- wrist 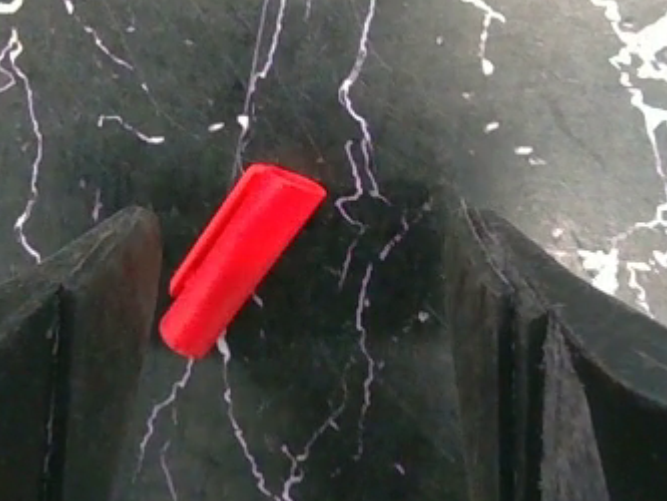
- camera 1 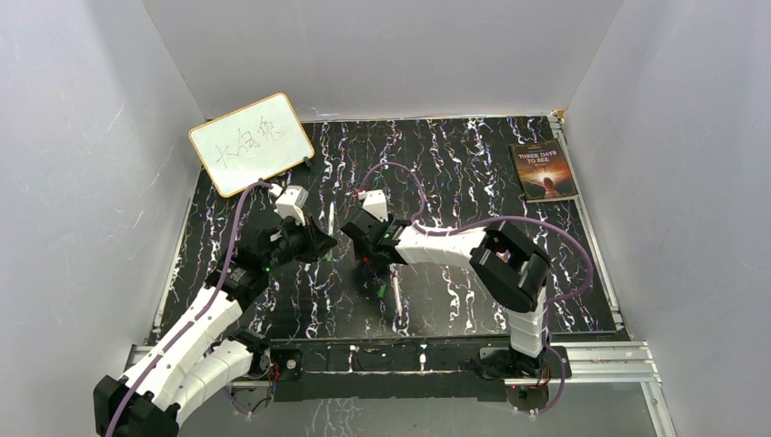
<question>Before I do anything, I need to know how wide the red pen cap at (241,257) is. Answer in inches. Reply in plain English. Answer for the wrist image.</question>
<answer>My estimate is 0.6 in.</answer>
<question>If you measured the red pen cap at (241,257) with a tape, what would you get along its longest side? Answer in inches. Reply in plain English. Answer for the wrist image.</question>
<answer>1.7 in end to end.</answer>
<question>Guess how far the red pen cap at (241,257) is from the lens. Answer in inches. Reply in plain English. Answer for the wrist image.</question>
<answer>It's 6.4 in away.</answer>
